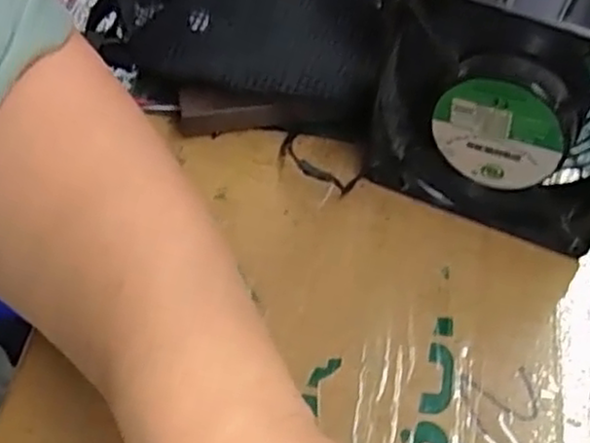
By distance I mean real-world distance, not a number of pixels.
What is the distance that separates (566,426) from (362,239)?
0.133 m

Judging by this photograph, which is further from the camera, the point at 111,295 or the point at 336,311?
the point at 336,311

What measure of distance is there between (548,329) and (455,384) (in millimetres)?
54

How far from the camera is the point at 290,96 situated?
38.5 cm

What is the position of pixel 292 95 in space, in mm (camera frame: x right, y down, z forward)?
(0, -64, 385)

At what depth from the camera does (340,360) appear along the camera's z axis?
318 millimetres

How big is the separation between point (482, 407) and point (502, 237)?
9.7 centimetres

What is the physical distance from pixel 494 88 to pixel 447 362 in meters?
0.121

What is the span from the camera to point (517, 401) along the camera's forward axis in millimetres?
303

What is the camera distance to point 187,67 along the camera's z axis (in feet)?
1.297

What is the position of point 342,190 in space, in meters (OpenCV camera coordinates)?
(0.025, -0.015, 0.371)

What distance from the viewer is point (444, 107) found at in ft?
1.049

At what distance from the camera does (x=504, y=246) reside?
356mm

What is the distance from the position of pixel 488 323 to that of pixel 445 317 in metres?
0.020

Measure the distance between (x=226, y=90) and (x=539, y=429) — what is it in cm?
23.2

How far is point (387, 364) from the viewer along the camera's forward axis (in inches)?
12.45

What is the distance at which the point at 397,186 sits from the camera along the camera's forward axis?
0.376 m

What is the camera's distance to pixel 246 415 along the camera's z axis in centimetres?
20.7

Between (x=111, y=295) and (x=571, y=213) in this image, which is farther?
(x=571, y=213)

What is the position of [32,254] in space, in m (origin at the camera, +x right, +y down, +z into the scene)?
(-0.095, 0.013, 0.266)
